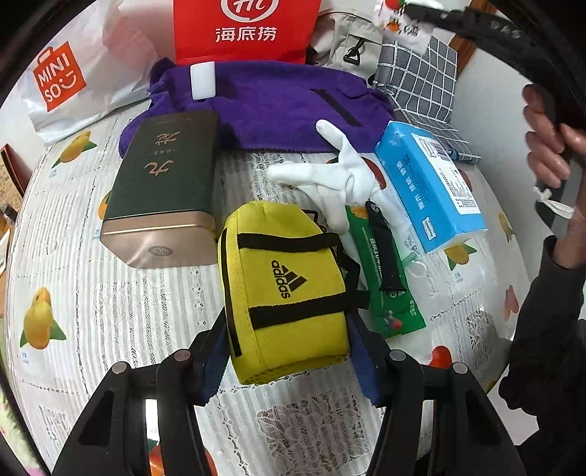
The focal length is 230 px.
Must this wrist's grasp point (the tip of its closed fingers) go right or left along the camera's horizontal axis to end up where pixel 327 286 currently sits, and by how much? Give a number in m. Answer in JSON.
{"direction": "right", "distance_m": 0.021}

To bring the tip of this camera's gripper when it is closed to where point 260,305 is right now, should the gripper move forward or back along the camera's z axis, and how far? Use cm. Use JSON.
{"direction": "back", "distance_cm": 2.7}

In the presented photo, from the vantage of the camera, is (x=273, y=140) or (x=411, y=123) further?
(x=411, y=123)

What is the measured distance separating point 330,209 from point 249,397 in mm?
164

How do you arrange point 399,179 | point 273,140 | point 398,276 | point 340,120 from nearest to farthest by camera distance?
point 398,276
point 273,140
point 399,179
point 340,120

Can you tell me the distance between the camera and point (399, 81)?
28.6cm

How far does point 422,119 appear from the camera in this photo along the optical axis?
0.350m

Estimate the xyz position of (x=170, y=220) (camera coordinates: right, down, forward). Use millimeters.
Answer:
(-67, -19, 115)

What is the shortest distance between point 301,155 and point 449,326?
25.3 cm

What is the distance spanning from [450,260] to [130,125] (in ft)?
1.300

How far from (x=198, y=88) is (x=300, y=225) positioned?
0.223m

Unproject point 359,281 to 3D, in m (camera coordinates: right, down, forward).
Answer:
(0.059, 0.022, 0.182)

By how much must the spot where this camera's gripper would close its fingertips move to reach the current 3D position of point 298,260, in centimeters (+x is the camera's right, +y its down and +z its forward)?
(0.5, -3.2, 0.0)

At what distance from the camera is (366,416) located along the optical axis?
145 mm

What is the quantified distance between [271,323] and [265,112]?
10.32 inches

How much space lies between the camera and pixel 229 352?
3.79 inches

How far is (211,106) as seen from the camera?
0.219m

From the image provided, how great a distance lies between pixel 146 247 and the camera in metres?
0.127

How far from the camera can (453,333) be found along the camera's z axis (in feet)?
0.618

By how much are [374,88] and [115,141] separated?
43.4cm

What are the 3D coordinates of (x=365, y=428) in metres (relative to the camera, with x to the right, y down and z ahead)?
(0.064, 0.146, 0.140)

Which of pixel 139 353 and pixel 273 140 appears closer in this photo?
pixel 139 353

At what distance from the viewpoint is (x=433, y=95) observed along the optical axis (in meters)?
0.328

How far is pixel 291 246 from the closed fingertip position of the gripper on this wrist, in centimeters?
4.0

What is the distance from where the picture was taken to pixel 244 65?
10.51 inches

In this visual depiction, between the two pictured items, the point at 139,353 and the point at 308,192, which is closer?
the point at 139,353

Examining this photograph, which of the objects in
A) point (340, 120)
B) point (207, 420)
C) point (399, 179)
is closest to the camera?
point (207, 420)
